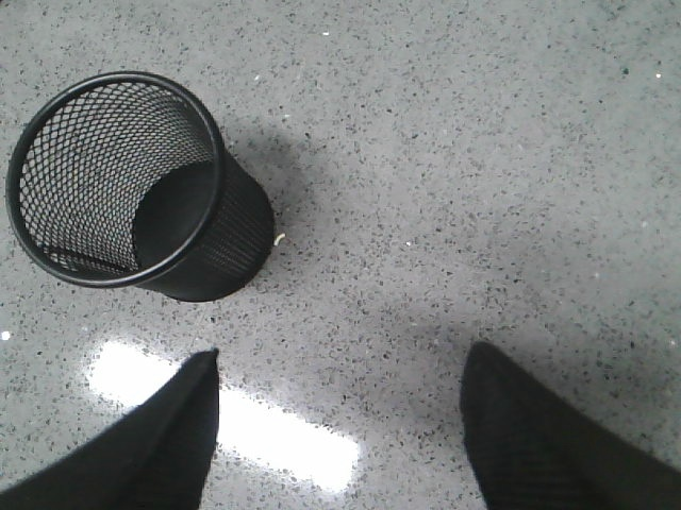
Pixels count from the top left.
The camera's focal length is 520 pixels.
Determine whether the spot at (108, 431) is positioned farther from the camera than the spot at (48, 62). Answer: no
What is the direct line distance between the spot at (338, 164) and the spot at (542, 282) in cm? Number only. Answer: 12.7
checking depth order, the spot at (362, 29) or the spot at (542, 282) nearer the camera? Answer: spot at (542, 282)
